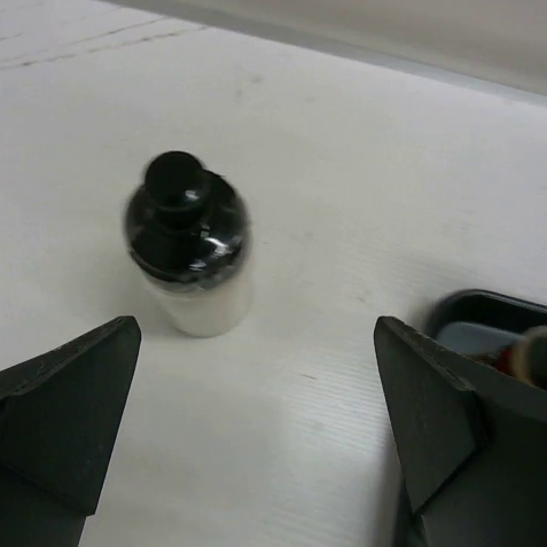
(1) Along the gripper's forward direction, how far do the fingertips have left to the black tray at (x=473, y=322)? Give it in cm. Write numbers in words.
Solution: Nine centimetres
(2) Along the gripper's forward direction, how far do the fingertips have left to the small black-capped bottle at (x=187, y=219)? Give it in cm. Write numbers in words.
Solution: Five centimetres
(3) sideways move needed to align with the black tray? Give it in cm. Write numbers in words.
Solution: Fourteen centimetres to the right
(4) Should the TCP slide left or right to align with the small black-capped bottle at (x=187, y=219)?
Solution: Left
